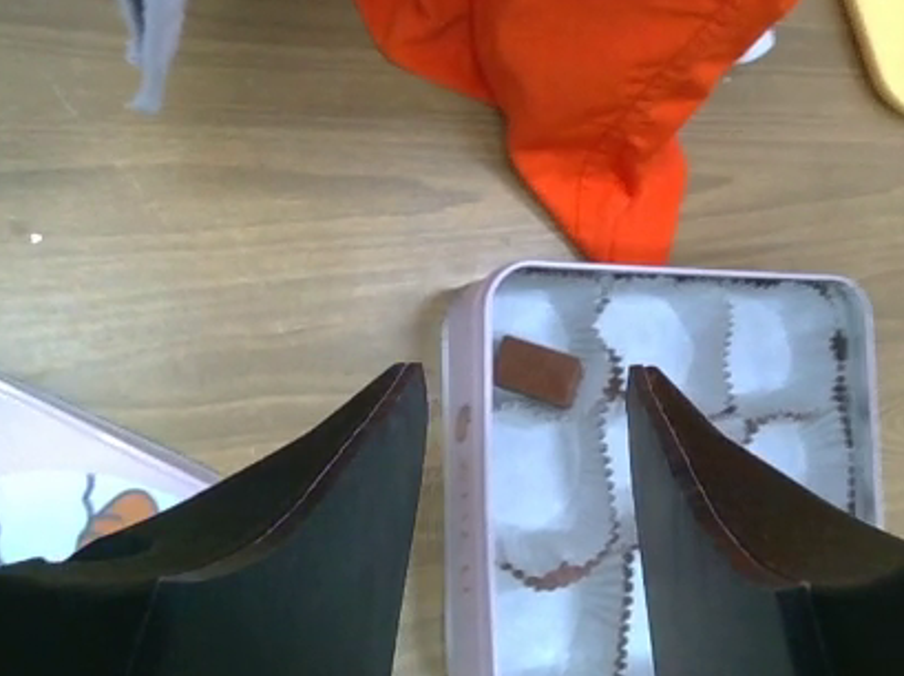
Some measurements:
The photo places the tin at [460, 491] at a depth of 13.4 inches.
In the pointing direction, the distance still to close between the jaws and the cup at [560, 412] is 4.2 inches.
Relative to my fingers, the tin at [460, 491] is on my left.
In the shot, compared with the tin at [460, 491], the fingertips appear higher.
